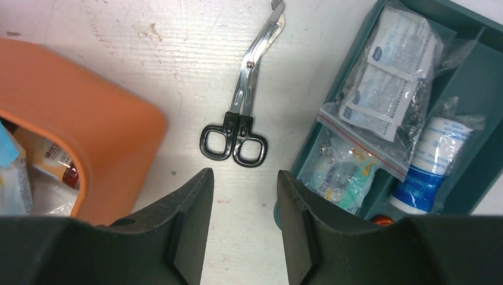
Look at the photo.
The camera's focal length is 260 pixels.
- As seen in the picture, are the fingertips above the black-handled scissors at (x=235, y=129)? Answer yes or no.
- No.
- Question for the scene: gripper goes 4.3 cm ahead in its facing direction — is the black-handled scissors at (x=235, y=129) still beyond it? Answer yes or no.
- yes
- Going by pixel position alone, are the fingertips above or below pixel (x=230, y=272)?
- The fingertips appear above pixel (x=230, y=272) in the camera image.
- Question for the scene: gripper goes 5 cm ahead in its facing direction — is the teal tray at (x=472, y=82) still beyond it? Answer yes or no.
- yes
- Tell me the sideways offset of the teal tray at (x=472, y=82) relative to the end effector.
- Probably 190 mm to the right.
